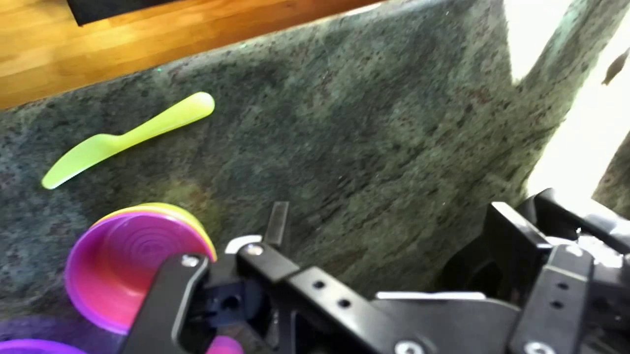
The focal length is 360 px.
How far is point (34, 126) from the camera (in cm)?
32.2
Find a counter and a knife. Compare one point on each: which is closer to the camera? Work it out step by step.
Counter: pixel (384, 122), depth ≈ 38.8 cm
Knife: pixel (122, 142), depth ≈ 33.6 cm
Depths: 33.6 < 38.8
Answer: knife
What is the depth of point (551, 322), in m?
0.077
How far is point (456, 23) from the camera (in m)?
0.377
